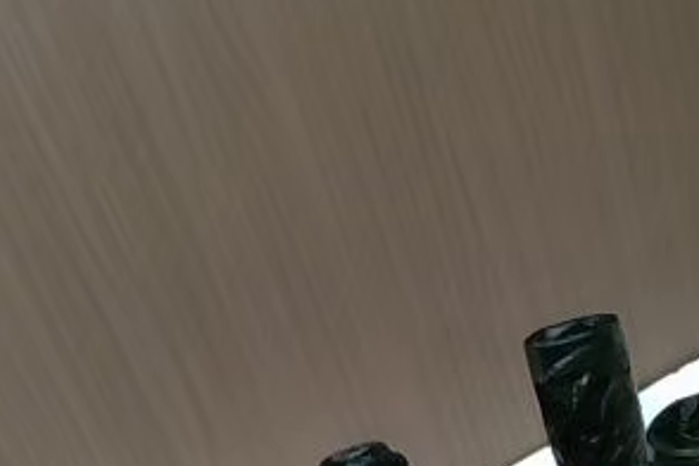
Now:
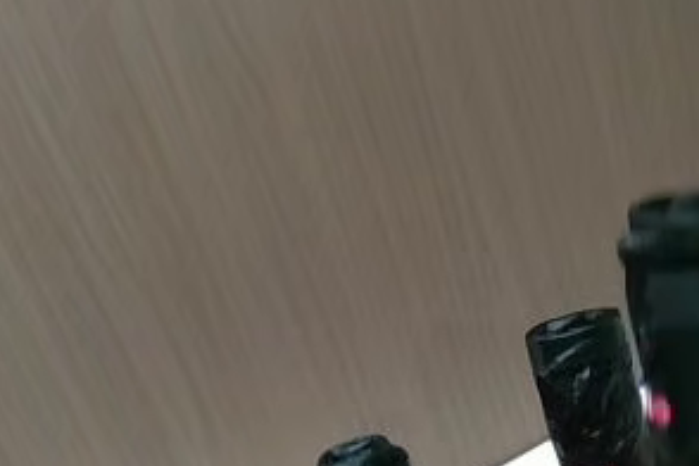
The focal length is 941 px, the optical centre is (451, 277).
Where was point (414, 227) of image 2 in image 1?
[414, 233]
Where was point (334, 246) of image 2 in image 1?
[334, 252]
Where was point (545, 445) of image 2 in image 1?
[544, 452]
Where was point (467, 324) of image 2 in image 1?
[466, 330]
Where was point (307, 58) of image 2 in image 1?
[307, 65]
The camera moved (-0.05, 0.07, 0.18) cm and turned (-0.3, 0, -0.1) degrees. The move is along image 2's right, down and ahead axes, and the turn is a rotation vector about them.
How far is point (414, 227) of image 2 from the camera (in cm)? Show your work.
Same point in image 1: (414, 233)
Lens distortion: small
With the camera's turn undone = (414, 233) rotated by (0.3, 0, 0.1) degrees = (414, 228)
Disparity in y = 228 - 227 = 1 px, too small to triangulate
Depth ≈ 59.3 cm
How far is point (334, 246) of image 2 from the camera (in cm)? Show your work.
Same point in image 1: (334, 252)
Lens distortion: small
With the camera's turn undone = (334, 252) rotated by (0.3, 0, 0.1) degrees = (334, 247)
Disparity in y = 247 - 246 = 1 px, too small to triangulate
Depth ≈ 57.1 cm
